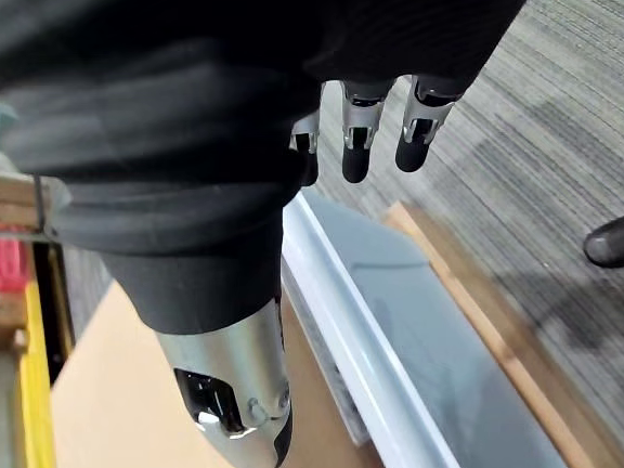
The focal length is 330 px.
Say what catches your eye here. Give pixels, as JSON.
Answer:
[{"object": "grey tote", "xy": [403, 392]}]

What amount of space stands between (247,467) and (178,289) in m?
0.063

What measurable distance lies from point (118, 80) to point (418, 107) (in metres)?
0.122

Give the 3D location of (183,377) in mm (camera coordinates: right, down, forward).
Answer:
(-29, 33, 72)

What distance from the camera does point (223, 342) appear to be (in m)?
0.067

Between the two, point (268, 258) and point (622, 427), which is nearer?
point (268, 258)

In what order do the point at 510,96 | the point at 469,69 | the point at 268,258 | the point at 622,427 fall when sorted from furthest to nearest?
the point at 510,96
the point at 622,427
the point at 469,69
the point at 268,258

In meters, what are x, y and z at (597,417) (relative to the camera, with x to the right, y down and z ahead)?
(0.437, 0.281, 0.487)

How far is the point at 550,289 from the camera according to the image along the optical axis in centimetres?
55.6

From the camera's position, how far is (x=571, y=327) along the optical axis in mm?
533

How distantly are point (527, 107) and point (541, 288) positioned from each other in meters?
0.332

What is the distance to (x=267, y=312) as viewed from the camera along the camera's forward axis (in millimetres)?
73

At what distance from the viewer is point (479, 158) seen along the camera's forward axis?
25.88 inches

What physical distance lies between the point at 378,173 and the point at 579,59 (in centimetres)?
40.0

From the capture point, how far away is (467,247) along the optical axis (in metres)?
0.644

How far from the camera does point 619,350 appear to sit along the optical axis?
19.42 inches

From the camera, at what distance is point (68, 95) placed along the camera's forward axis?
0.046 meters

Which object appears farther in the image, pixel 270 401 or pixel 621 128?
pixel 621 128
